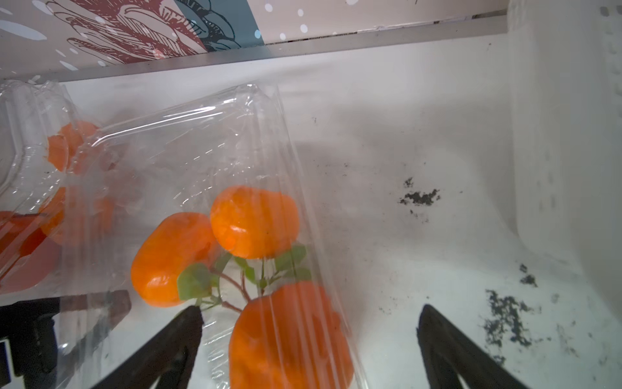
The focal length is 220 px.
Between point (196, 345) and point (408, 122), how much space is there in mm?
202

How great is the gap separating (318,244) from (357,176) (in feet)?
0.209

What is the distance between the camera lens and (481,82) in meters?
0.181

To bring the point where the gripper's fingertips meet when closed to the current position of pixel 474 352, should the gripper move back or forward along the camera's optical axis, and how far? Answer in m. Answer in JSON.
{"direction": "back", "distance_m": 0.027}

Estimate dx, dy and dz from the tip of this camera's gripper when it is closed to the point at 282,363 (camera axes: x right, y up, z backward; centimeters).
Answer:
(-1.5, -3.2, -1.8)

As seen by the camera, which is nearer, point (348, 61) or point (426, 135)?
point (426, 135)

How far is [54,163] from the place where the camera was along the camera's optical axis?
236 mm

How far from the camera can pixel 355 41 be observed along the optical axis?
237mm

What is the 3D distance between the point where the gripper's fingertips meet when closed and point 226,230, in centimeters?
7.3

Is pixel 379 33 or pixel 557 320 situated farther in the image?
pixel 379 33

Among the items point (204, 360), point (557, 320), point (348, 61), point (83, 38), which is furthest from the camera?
point (83, 38)

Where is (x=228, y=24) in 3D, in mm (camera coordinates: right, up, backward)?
(-98, 190, -266)

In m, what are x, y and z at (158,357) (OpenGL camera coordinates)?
(-0.048, -0.049, -0.069)

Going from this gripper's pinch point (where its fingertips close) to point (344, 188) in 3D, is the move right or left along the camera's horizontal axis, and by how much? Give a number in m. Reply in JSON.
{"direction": "right", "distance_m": 0.030}

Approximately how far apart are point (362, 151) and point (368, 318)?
0.125 metres

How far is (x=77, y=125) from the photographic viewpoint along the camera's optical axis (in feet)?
0.804

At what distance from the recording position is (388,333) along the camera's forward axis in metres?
0.157

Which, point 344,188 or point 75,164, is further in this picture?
point 75,164

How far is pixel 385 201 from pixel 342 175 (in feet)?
0.137

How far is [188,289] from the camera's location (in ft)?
0.477

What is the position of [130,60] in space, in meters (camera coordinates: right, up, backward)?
(-0.280, 0.192, -0.341)

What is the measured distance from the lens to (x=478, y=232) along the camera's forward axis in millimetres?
157

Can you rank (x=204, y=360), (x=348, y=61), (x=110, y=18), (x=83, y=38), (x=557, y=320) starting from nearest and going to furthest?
(x=557, y=320) < (x=204, y=360) < (x=348, y=61) < (x=110, y=18) < (x=83, y=38)

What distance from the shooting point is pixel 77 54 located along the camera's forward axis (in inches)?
13.60

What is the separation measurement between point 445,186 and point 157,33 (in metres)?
0.384

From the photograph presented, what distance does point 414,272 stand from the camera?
16.1 cm

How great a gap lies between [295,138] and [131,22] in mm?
278
